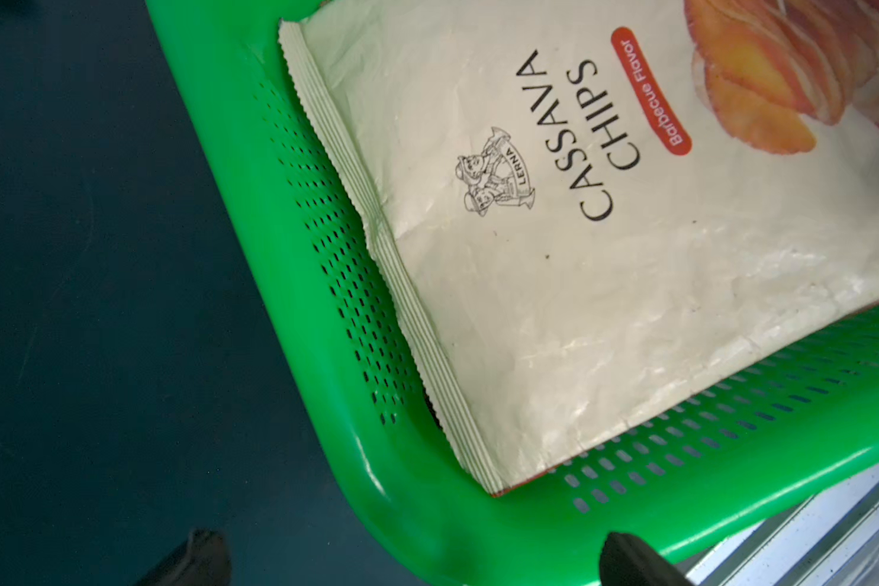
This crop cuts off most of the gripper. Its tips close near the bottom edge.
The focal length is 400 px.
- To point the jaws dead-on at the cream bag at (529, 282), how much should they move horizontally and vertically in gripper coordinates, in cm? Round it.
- You'd move 4 cm right and 4 cm up.
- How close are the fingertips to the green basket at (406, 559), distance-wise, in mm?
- 25 mm in a straight line.
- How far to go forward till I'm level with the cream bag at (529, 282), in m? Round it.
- That'd be 0.07 m.
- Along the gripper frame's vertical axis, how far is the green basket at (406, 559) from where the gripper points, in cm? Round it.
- The gripper should go 2 cm down.
